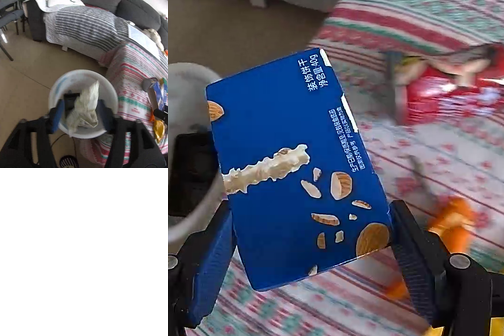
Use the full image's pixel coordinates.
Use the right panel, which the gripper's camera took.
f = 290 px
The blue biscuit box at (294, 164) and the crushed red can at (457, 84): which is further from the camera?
the crushed red can
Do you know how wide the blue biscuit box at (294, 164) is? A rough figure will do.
6 cm
